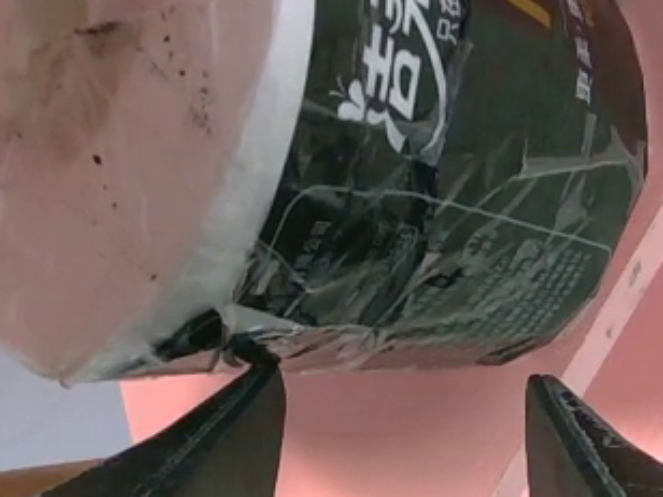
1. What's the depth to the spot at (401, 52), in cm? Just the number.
12.0
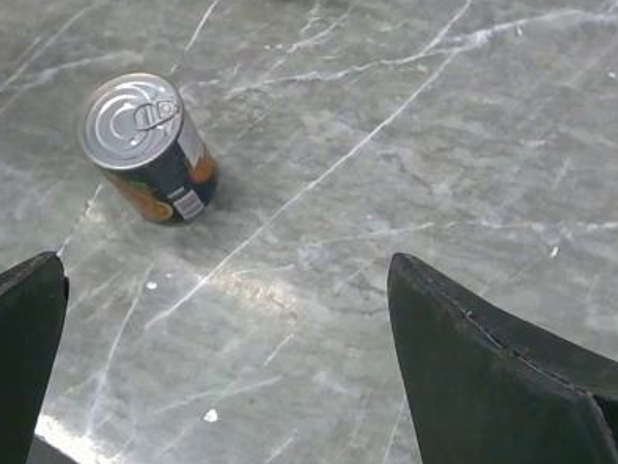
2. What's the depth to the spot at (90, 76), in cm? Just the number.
53.7
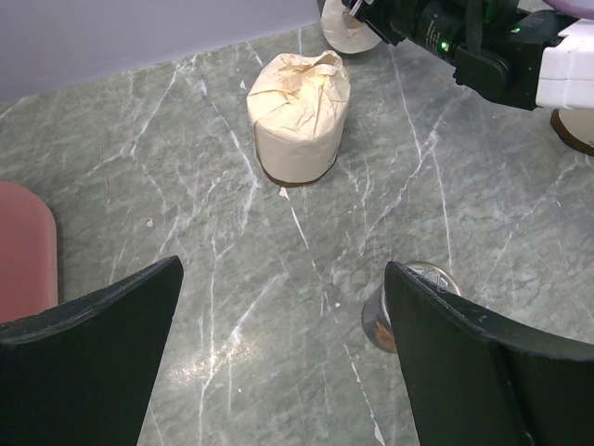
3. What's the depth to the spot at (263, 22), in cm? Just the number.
58.4
